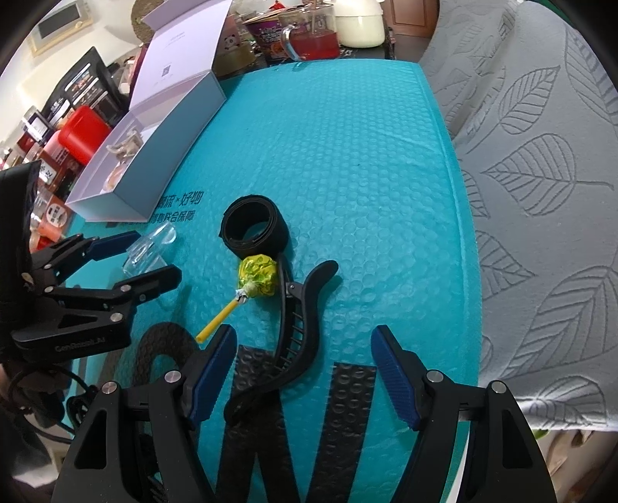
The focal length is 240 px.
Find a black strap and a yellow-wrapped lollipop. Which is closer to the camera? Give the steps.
Black strap: at (250, 210), depth ≈ 15.8 cm
Yellow-wrapped lollipop: at (258, 269), depth ≈ 13.2 cm
Depths: 13.2 < 15.8
Closer: yellow-wrapped lollipop
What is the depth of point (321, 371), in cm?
12.5
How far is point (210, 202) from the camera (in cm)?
19.7
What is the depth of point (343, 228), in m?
0.155
